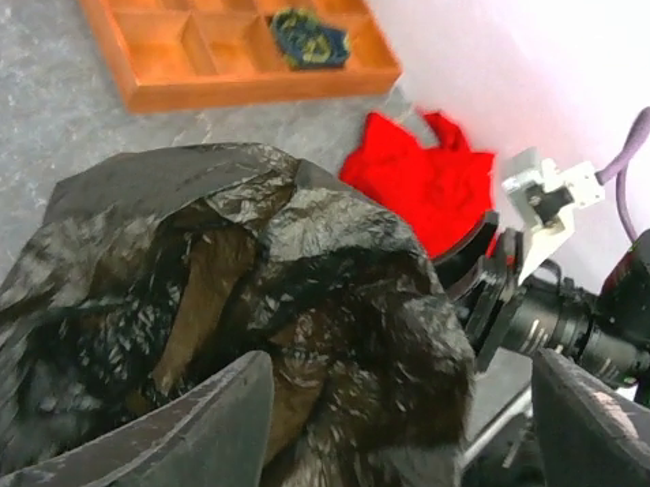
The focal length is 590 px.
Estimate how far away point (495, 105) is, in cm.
78.9
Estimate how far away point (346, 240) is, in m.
0.322
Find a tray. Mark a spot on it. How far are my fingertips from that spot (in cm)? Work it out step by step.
Where the fingertips would meet: pixel (399, 363), depth ~ 14.9 cm
Tray: pixel (179, 14), depth ~ 62.1 cm
Ahead = object depth - fingertip depth = 62.1 - 14.9 = 47.2 cm
Right of the fingertips ~ -24.1 cm
Down from the fingertips ~ -31.1 cm
Total distance = sqrt(ahead**2 + right**2 + down**2) = sqrt(47.2**2 + (-24.1)**2 + (-31.1)**2) = 61.4 cm
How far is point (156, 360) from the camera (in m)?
0.332
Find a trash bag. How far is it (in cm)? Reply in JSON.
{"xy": [207, 254], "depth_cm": 31.8}
